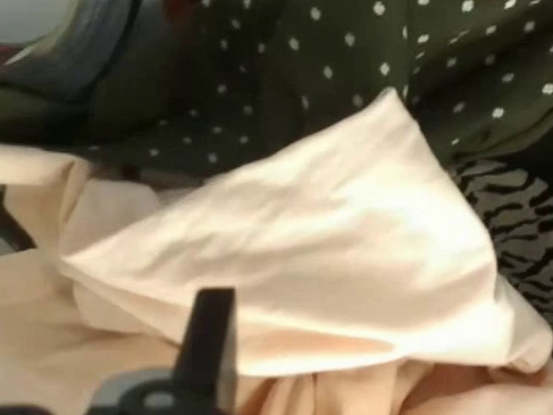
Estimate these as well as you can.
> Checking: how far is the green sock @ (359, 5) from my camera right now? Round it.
Roughly 28cm
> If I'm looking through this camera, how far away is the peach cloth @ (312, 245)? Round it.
Roughly 28cm
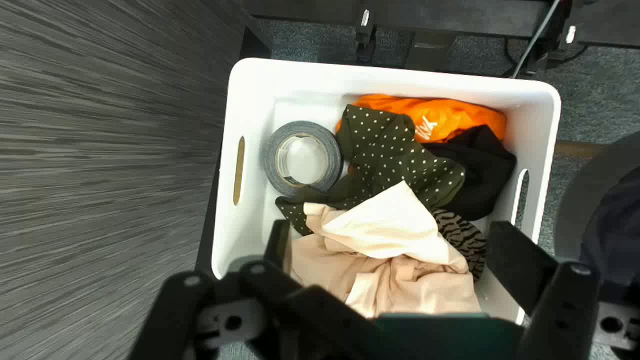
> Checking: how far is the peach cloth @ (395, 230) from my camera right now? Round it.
Roughly 48cm
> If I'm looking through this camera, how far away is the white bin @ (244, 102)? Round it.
Roughly 48cm
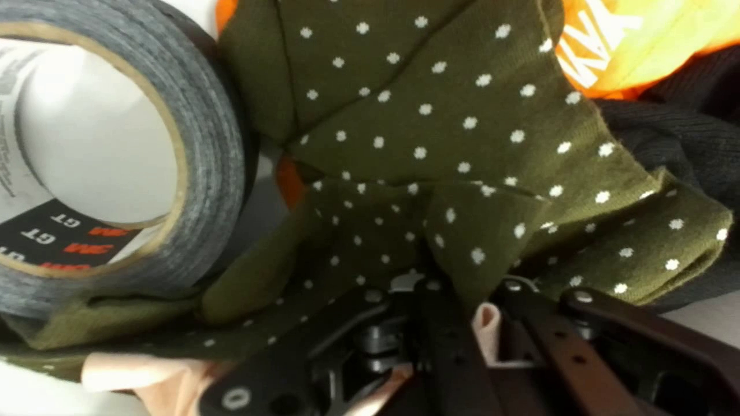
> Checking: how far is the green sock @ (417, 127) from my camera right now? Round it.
Roughly 15cm
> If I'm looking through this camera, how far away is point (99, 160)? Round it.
Roughly 19cm
